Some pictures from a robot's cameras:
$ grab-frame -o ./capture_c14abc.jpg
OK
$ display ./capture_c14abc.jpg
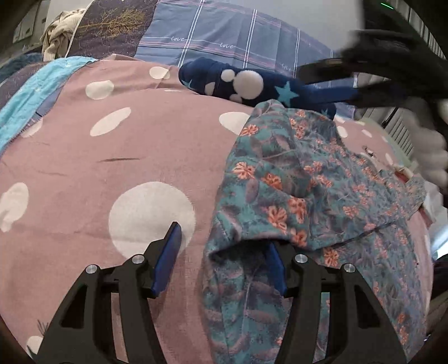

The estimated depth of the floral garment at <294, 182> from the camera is 12.3 cm.
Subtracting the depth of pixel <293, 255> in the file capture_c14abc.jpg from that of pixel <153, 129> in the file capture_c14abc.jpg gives 11.2 cm.
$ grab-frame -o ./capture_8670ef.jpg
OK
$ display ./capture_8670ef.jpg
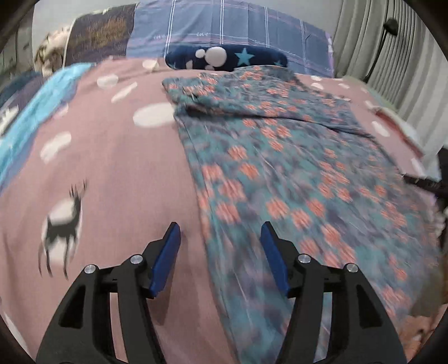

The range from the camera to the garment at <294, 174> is 17.1 cm.
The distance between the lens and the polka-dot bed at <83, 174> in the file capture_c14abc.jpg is 12.8 cm.
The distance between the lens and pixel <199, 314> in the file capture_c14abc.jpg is 8.0 cm.
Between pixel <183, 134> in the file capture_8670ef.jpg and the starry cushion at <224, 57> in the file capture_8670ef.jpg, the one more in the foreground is pixel <183, 134> in the file capture_8670ef.jpg.
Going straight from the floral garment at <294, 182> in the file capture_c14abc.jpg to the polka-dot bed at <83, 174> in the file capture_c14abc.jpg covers 19.0 cm.
